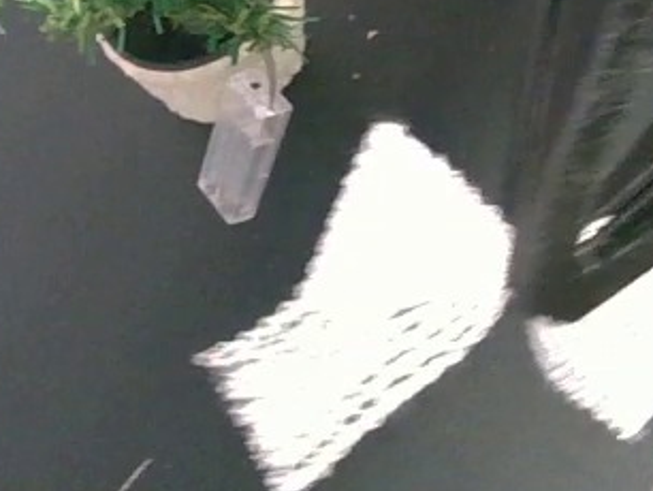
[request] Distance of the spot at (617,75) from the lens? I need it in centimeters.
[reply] It's roughly 12.4 centimeters from the lens.
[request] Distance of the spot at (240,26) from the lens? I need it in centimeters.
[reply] It's roughly 30.1 centimeters from the lens.
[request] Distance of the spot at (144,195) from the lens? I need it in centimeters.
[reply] It's roughly 46.6 centimeters from the lens.
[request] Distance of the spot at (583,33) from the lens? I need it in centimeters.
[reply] It's roughly 12.6 centimeters from the lens.
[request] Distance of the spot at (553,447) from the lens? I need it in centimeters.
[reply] It's roughly 37.4 centimeters from the lens.
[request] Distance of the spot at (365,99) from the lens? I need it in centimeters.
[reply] It's roughly 45.5 centimeters from the lens.
